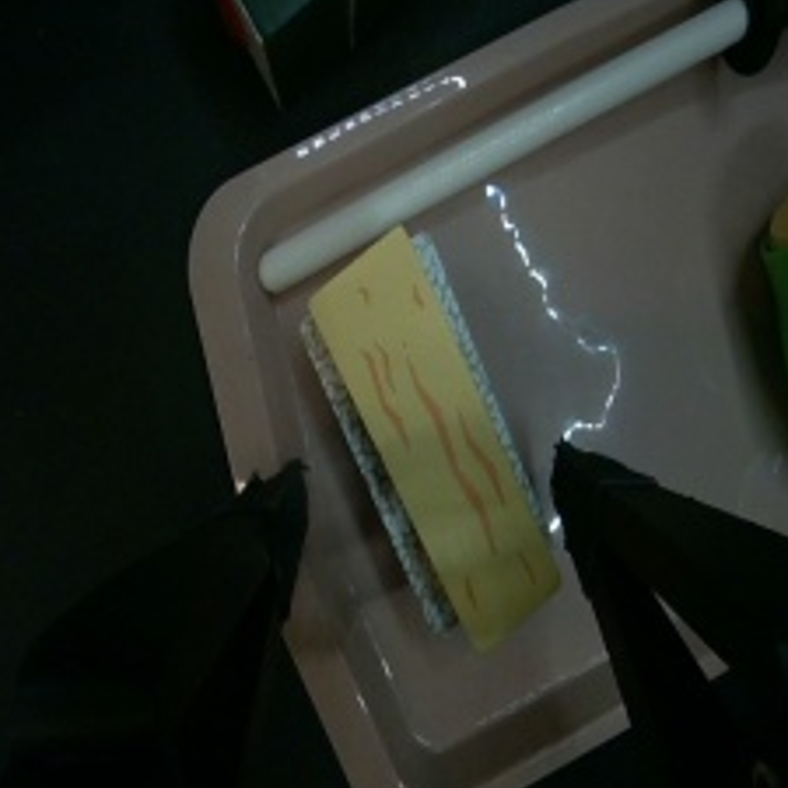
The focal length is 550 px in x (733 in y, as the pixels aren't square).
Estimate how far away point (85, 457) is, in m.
0.146
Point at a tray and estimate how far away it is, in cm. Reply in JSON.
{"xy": [253, 232], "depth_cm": 14.0}
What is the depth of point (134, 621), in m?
0.078
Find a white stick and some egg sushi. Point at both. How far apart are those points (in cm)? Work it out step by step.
White stick: pixel (516, 134), depth ~ 14.2 cm
Egg sushi: pixel (439, 446), depth ~ 12.4 cm
Difference across the image ~ 6.3 cm
Depth difference = 14.2 - 12.4 = 1.8 cm
Straight-line distance = sqrt(difference across the image**2 + depth difference**2) = sqrt(6.3**2 + 1.8**2) = 6.6 cm
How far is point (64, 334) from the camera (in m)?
0.144
